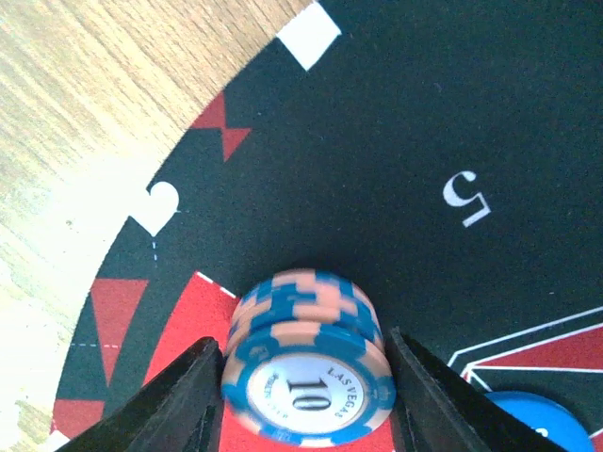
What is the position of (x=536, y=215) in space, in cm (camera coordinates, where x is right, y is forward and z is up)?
(5.8, 9.1, 0.3)

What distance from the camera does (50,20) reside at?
0.293 ft

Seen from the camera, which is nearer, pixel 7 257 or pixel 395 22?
pixel 395 22

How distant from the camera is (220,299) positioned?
0.105 metres

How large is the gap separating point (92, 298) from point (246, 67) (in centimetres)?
8.0

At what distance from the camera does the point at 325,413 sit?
0.083 metres

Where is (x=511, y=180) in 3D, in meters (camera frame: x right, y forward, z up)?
(0.051, 0.090, 0.012)

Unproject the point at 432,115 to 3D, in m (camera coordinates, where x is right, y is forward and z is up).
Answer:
(0.031, 0.087, 0.027)

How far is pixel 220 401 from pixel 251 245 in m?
0.041

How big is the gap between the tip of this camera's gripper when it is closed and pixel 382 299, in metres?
0.026

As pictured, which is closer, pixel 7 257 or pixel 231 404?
pixel 231 404

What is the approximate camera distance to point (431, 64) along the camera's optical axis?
0.275 feet

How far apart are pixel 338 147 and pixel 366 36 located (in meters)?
0.026

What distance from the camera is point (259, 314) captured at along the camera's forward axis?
82 mm

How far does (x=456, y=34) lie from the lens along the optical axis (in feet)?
0.268

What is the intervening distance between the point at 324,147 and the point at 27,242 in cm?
9.1

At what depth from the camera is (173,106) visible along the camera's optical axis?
93 mm

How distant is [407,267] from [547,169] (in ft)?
0.135

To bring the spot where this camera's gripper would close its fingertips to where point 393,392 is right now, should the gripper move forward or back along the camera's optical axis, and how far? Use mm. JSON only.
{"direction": "back", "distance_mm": 29}

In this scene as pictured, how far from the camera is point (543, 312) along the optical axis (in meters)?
0.098

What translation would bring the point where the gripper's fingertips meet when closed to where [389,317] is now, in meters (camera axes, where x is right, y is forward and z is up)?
(0.024, 0.007, 0.008)

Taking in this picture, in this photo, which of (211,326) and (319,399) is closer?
(319,399)

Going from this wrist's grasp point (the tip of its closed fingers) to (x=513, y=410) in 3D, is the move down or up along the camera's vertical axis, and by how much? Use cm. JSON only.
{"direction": "down", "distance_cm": 1.9}

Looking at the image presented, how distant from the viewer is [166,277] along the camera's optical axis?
0.104 meters
